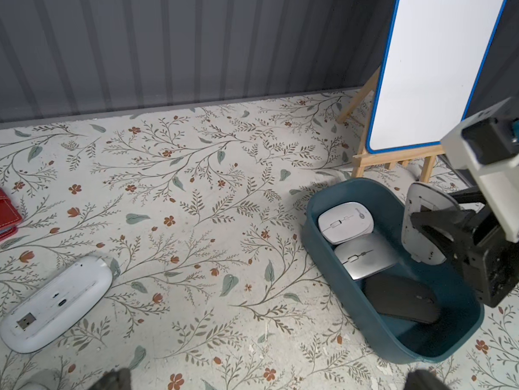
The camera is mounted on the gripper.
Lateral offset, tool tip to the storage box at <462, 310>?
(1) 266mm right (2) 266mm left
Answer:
(1) 266mm right
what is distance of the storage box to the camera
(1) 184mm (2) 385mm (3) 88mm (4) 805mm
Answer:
(2) 385mm
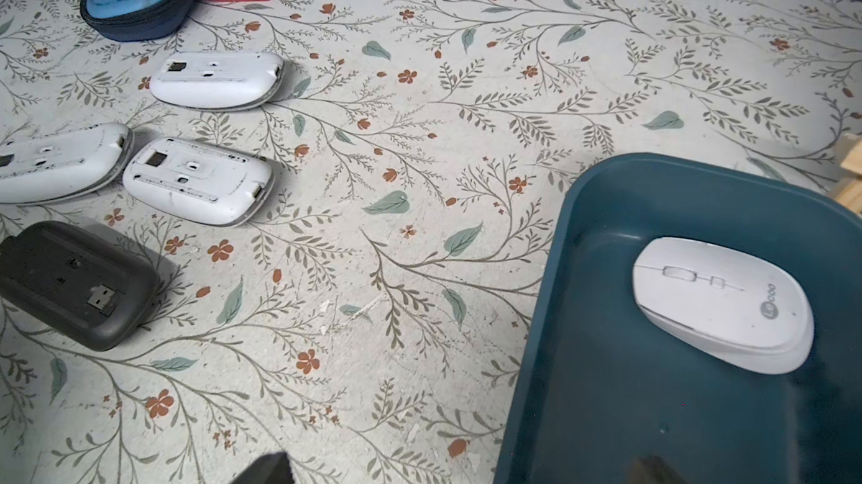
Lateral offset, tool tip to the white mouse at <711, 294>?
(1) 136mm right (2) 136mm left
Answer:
(1) 136mm right
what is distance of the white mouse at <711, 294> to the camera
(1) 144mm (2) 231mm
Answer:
(2) 231mm
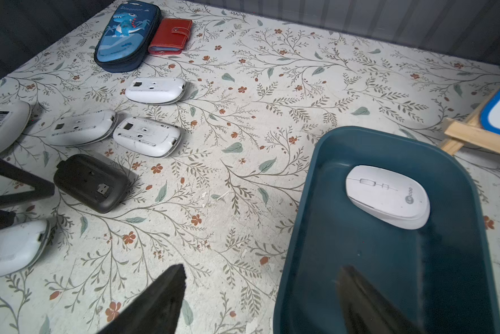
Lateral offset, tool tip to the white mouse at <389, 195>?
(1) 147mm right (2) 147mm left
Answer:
(1) 147mm right
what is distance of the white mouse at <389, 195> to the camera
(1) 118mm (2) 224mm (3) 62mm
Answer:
(2) 224mm
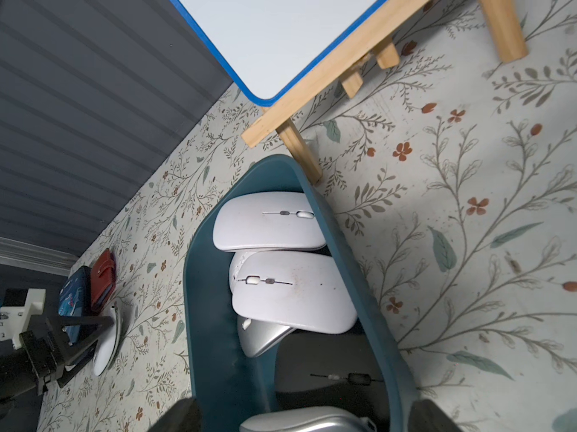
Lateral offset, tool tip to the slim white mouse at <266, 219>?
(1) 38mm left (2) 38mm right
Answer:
(1) 38mm left
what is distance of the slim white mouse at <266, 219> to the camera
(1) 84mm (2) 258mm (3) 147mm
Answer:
(2) 258mm
